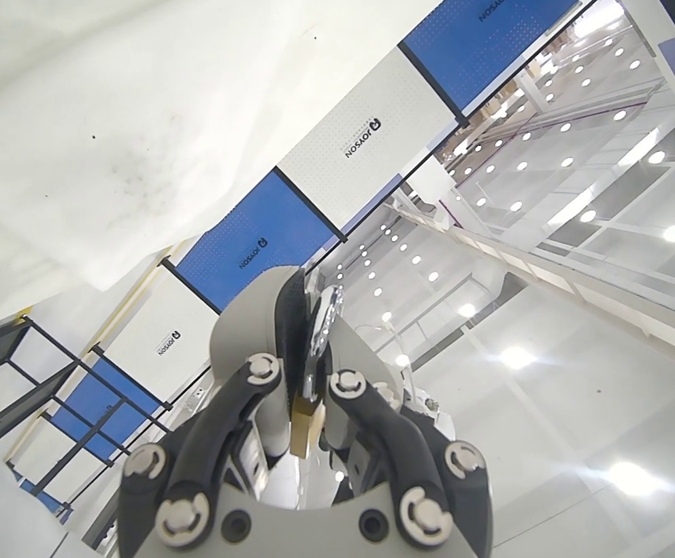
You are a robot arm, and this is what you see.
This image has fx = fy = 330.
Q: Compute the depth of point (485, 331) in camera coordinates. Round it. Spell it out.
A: Nine hundred twenty-nine centimetres
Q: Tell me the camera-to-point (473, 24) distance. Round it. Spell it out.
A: Two hundred sixty-one centimetres
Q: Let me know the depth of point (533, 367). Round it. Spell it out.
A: Eight hundred three centimetres
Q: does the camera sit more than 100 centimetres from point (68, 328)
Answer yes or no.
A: Yes
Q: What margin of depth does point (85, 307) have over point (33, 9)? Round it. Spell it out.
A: Two hundred sixty centimetres
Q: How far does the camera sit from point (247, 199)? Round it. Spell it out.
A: Three hundred fourteen centimetres
